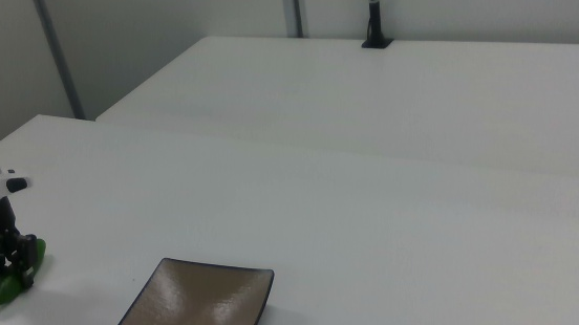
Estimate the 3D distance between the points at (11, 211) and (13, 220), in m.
0.017
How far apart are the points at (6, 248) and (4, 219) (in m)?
0.057
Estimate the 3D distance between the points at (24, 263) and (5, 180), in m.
0.155
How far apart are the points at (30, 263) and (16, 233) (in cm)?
6.0
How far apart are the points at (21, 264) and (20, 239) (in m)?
0.053
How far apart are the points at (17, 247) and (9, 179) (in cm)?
13.6
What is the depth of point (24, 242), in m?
1.107
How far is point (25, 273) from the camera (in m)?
1.148
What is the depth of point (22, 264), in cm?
114.1
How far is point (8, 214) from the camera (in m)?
1.115
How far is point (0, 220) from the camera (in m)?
1.099
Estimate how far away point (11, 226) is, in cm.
111.7
